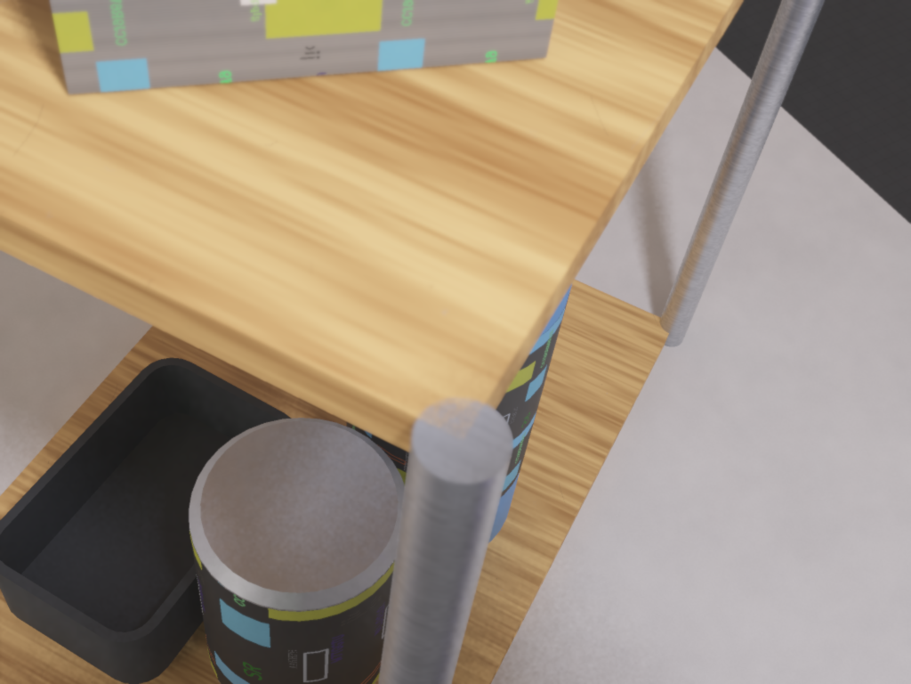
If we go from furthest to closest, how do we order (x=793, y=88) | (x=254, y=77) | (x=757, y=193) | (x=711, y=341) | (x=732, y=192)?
(x=793, y=88) → (x=757, y=193) → (x=711, y=341) → (x=732, y=192) → (x=254, y=77)

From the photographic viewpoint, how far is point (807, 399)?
601mm

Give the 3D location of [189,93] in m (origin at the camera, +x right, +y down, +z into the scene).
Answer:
(-0.048, -0.045, 0.214)

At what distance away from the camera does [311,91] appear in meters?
0.218

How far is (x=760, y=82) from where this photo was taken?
47.9cm

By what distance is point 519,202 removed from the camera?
0.675ft

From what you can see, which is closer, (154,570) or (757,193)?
(154,570)

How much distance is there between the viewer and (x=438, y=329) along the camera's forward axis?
18.7 centimetres

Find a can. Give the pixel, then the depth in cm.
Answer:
(296, 553), 38.7 cm

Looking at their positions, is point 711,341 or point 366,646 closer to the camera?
point 366,646

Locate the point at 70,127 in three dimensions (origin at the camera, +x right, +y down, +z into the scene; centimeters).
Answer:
(-6.7, -3.7, 20.6)

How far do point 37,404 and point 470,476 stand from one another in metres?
0.429

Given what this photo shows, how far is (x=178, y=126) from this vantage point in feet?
0.684

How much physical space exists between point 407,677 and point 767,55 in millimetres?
328

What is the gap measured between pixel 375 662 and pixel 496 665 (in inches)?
2.35

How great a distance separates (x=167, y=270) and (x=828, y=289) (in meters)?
0.524

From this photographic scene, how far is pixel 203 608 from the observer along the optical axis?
42.8 cm

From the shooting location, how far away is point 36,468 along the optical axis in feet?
1.707
